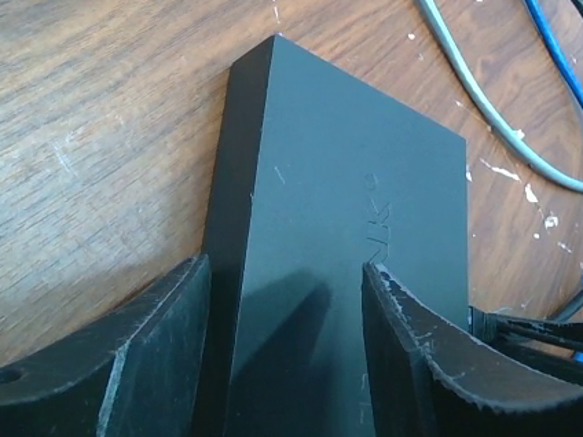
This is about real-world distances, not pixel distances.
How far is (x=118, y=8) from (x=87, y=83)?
0.090 ft

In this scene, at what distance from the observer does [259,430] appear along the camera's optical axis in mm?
131

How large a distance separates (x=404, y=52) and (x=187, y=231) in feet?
0.471

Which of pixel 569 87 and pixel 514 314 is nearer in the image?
pixel 514 314

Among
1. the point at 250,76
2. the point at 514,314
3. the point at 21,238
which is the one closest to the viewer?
the point at 21,238

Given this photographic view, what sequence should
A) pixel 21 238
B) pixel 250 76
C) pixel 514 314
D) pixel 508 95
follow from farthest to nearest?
pixel 508 95
pixel 514 314
pixel 250 76
pixel 21 238

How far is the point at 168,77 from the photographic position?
165 millimetres

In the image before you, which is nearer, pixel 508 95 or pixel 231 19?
pixel 231 19

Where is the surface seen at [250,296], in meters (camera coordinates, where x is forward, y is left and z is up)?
(0.137, 0.010, -0.019)

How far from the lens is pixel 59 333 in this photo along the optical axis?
0.135m

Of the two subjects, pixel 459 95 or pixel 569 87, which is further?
pixel 569 87

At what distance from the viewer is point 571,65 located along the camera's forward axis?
366 mm

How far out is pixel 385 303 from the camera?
109mm

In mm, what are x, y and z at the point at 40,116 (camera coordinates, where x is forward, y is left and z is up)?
(140, 65, 27)

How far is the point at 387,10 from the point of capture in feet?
0.793

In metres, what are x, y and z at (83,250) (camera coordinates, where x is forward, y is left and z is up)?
(0.142, 0.054, -0.008)

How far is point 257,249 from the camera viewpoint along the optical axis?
141 millimetres

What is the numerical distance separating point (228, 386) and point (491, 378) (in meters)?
0.072

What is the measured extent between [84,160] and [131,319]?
0.202 feet

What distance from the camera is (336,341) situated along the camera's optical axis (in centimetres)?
15.2

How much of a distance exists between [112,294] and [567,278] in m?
0.261

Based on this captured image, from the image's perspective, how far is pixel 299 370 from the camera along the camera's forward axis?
141 mm
